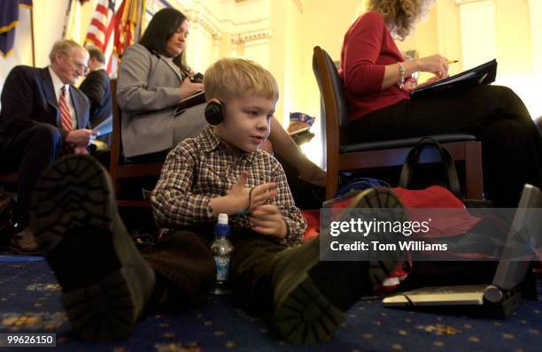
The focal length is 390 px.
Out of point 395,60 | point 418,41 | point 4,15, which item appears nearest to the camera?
point 395,60

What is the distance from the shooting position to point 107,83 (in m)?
2.70

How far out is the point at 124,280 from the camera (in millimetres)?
443

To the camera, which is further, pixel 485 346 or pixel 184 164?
pixel 184 164

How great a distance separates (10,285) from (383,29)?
4.56ft

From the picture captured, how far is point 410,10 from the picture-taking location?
1527 millimetres

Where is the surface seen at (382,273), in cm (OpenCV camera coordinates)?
(14, 12, 49)

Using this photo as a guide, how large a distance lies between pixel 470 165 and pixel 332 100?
1.61 ft

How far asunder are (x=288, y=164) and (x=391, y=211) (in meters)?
1.21

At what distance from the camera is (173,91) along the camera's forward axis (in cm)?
146

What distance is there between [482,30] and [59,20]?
426 centimetres

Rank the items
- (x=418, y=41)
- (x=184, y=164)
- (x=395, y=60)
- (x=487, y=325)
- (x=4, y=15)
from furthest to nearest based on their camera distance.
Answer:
1. (x=418, y=41)
2. (x=4, y=15)
3. (x=395, y=60)
4. (x=184, y=164)
5. (x=487, y=325)

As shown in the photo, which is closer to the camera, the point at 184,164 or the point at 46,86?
the point at 184,164

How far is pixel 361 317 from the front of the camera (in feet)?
2.10

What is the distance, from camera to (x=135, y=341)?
18.9 inches

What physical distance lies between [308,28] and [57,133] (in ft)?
15.2

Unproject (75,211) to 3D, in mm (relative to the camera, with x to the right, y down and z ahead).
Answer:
(-229, 42, 454)

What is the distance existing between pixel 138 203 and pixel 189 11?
152 inches

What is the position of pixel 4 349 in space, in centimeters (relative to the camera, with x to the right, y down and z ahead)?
(-32, 21, 46)

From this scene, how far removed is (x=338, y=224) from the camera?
0.53 meters

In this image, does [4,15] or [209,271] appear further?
[4,15]

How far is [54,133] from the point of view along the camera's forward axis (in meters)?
1.85

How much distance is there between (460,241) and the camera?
31.3 inches
